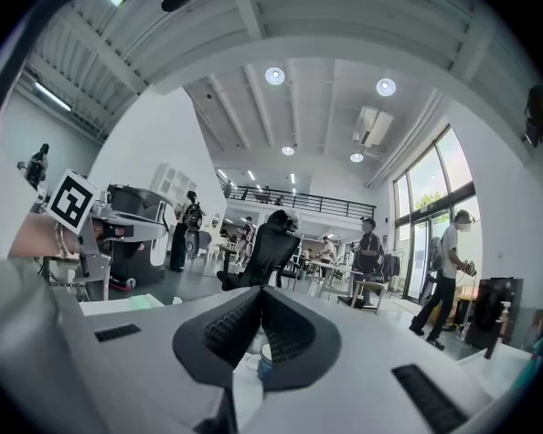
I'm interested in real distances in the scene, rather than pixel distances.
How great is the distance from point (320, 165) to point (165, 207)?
6.88 metres

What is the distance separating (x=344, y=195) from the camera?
6.29 meters

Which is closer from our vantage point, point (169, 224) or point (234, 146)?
point (169, 224)

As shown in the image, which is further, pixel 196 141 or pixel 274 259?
pixel 196 141

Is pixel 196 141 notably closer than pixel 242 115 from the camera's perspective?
Yes

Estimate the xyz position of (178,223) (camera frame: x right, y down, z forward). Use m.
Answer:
(-1.675, 0.117, 2.195)

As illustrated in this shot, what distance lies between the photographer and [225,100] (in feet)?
14.20

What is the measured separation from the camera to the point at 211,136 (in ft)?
21.05

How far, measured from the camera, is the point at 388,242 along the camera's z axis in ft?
14.76

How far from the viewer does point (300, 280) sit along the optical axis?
4069mm

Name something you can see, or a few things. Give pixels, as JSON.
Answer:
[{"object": "cup", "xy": [264, 361]}]

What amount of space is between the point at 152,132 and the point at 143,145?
1.039 feet

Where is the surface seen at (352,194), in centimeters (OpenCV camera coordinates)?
(397.2, -111.3, 624.9)

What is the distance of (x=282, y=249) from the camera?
4.072 feet

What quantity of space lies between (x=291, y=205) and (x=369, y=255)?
16.426 ft

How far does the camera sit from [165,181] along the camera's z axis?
7.448 ft

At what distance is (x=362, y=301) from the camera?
4.030ft

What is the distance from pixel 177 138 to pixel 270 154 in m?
5.15
